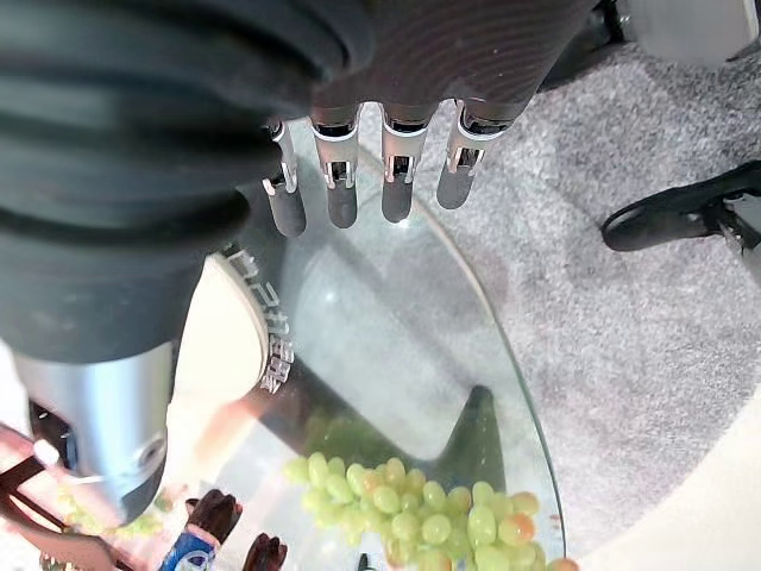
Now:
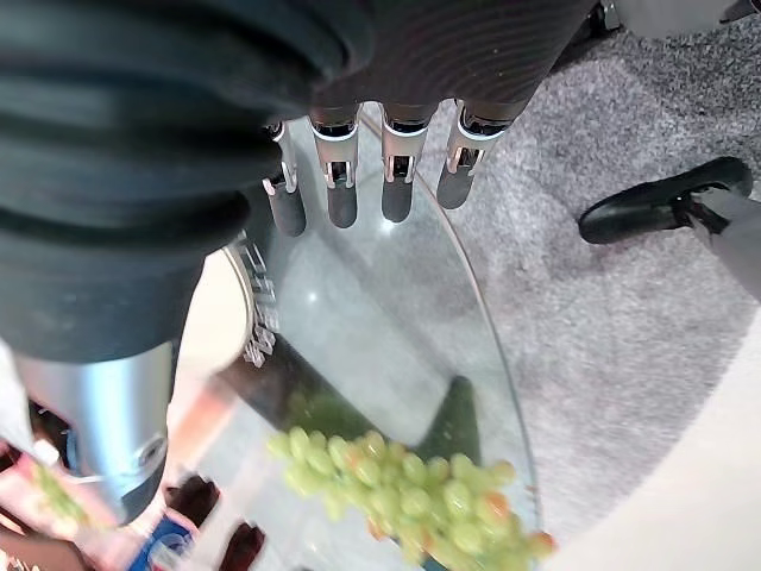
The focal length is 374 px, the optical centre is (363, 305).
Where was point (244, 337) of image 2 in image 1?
[260, 370]
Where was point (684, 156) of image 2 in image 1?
[715, 160]
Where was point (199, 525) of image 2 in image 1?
[222, 540]
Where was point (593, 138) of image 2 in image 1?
[616, 145]
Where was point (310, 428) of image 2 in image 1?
[329, 454]
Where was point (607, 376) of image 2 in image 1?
[634, 385]
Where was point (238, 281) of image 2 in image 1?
[252, 319]
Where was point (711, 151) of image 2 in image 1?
[744, 154]
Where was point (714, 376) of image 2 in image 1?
[749, 385]
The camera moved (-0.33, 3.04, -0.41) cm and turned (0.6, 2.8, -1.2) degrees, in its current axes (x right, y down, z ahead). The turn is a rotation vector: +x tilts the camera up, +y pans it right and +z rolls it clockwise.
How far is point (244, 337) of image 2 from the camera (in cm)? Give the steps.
Match in image 1: (260, 370)
Lens distortion: small
Corrected for the turn = (260, 370) rotated by (-0.6, -2.8, 1.2) degrees = (238, 373)
Disparity in y = 373 − 337 = 36 px
Pixels from centre = 373 − 305 = 68 px
Depth = (focal length × move down − pixels from centre × move ahead) / disparity = (374 × 3.04 − 68 × (-0.41)) / 36 = (1136.96 − (-27.88)) / 36 = 1164.84 / 36 = 32.4 cm
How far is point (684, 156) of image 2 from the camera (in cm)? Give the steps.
Match in image 1: (715, 160)
Lens distortion: small
Corrected for the turn = (715, 160) rotated by (-0.6, -2.8, 1.2) degrees = (684, 177)
Disparity in y = 177 − 156 = 21 px
Pixels from centre = 177 − 305 = -128 px
Depth = (focal length × move down − pixels from centre × move ahead) / disparity = (374 × 3.04 − (-128) × (-0.41)) / 21 = (1136.96 − 52.48) / 21 = 1084.48 / 21 = 51.6 cm
